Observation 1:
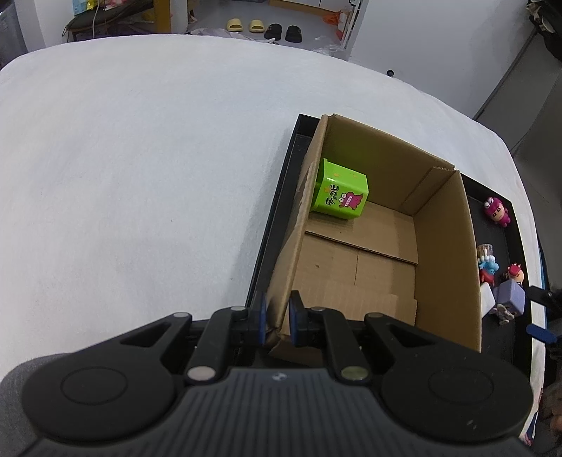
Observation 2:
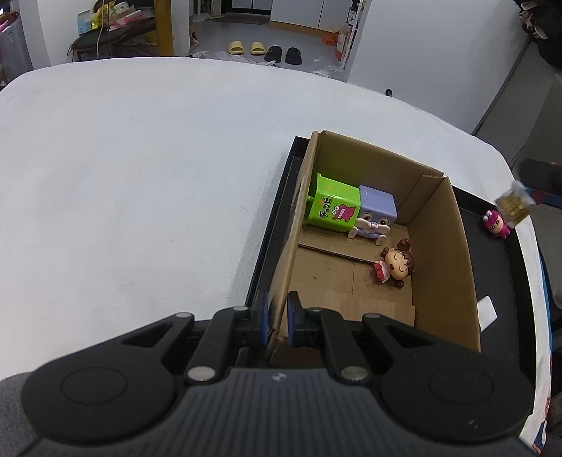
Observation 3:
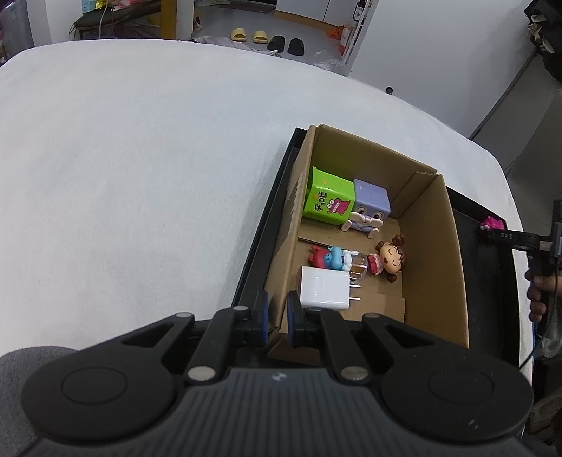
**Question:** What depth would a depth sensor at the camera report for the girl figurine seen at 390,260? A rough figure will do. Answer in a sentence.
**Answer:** The girl figurine seen at 390,260 has a depth from the camera of 24 centimetres.

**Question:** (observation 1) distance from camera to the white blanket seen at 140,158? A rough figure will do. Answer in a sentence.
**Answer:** The white blanket seen at 140,158 lies at roughly 28 centimetres from the camera.

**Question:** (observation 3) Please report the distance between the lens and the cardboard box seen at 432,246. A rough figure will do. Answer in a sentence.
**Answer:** Measured from the camera, the cardboard box seen at 432,246 is 23 centimetres away.

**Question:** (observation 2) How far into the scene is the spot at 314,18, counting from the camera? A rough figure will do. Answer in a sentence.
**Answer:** The photo places the spot at 314,18 at a depth of 174 centimetres.

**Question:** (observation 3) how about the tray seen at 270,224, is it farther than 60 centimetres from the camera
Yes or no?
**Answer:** no

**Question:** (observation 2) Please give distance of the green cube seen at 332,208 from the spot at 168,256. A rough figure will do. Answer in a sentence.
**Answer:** From the green cube seen at 332,208 to the spot at 168,256 it is 17 centimetres.

